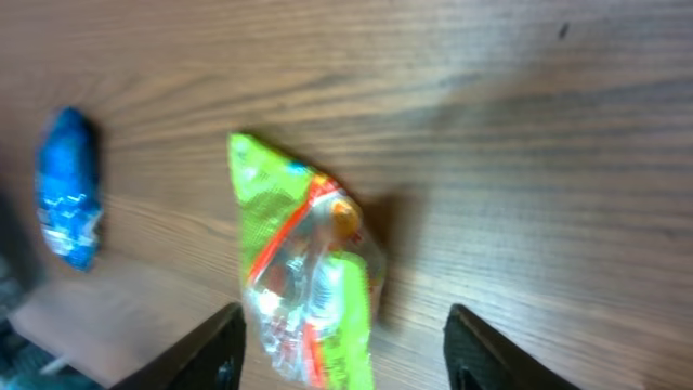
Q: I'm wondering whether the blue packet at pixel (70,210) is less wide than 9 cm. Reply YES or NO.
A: YES
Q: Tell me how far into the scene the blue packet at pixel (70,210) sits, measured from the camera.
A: It's roughly 35.3 cm from the lens.
